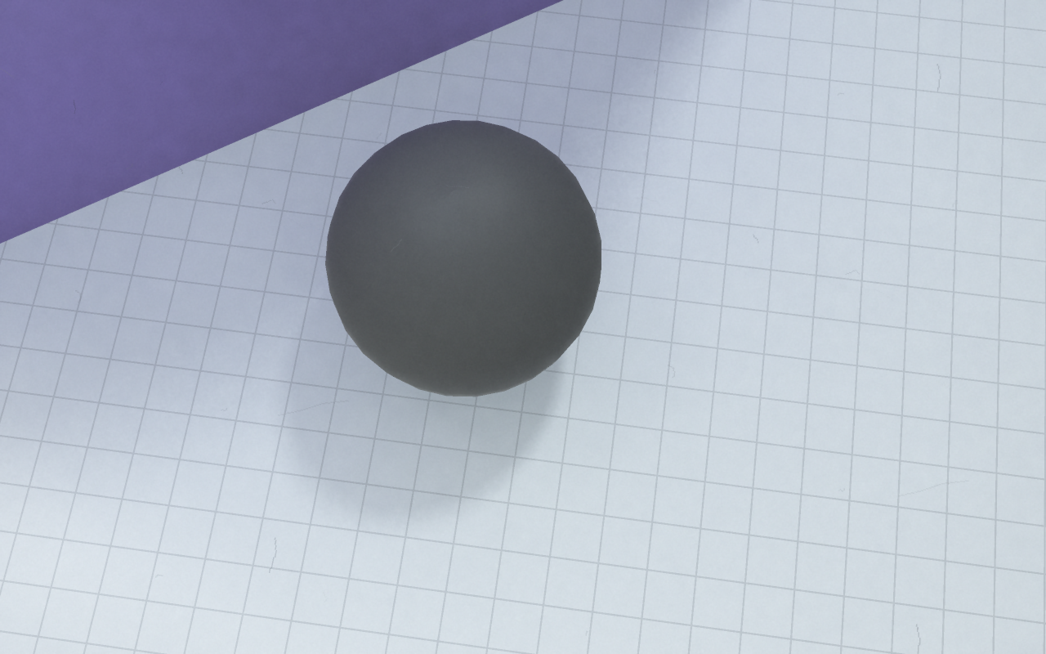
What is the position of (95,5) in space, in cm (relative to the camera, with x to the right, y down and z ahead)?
(-9.6, -7.3, 32.1)

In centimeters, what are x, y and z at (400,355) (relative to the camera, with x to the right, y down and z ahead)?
(-2.8, 0.6, 32.6)

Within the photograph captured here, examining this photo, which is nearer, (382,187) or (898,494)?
(382,187)

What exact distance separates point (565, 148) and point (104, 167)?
0.408 feet

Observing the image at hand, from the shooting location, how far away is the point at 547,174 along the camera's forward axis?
1.068 feet

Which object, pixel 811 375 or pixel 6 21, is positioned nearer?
pixel 6 21

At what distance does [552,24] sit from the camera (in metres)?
0.408

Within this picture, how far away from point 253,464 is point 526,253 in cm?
9.8

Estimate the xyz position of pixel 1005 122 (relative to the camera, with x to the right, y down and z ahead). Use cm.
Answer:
(13.4, -5.7, 39.5)

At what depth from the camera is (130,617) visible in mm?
348

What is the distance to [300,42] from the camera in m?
0.370

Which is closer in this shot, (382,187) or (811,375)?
(382,187)

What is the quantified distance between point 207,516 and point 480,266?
103mm

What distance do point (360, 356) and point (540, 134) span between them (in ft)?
0.265

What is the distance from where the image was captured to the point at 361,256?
12.61 inches

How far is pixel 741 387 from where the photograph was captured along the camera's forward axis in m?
0.368

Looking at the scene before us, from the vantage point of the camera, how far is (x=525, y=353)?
0.326 m

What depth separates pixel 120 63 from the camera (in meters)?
0.343

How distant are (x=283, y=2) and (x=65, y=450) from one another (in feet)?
0.414

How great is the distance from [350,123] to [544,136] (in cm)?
5.4

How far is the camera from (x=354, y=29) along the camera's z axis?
1.232 ft
